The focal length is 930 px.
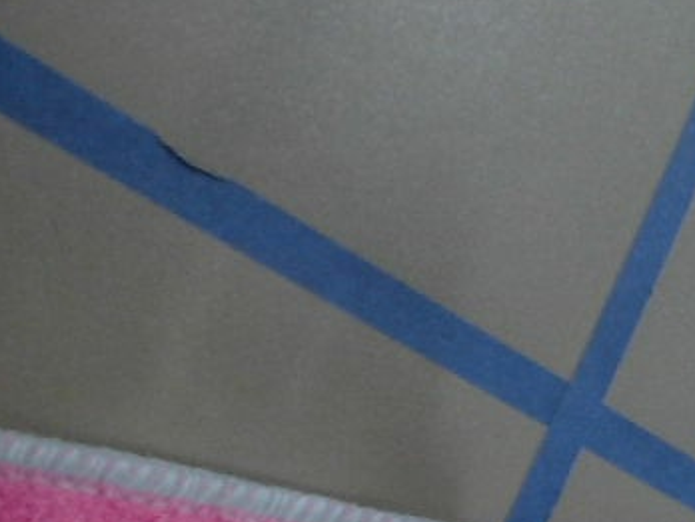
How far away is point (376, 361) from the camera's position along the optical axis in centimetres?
17.4

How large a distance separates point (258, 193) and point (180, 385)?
36 mm

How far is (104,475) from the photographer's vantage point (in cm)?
15.0

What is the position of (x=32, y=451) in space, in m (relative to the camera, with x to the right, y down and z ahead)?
(-0.050, 0.030, 0.144)

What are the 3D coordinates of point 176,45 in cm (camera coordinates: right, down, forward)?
(-2.8, -3.6, 15.4)

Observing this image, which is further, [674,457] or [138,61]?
[674,457]

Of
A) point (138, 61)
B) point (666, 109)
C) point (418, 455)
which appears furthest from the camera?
point (666, 109)

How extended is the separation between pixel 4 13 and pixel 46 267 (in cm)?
4.0

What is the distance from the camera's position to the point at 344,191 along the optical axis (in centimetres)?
16.9

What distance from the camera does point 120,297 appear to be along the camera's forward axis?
0.152m

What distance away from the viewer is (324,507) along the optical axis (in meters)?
0.168

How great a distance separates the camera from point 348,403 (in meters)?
0.172

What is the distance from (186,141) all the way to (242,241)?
0.020 metres

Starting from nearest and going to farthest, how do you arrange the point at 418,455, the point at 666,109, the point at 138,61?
the point at 138,61 → the point at 418,455 → the point at 666,109

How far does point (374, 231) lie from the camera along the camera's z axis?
0.564 feet

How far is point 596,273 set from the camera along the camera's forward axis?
0.195 metres

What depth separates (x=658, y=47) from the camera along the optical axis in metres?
0.199

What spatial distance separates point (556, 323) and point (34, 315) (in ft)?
0.339

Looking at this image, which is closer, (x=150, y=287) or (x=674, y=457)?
(x=150, y=287)

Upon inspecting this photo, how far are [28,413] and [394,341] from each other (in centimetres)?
6.7

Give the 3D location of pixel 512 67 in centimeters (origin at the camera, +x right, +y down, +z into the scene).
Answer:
(3.2, -3.7, 18.3)

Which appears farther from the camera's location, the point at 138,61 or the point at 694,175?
the point at 694,175

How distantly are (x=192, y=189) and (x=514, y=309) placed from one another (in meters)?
0.070
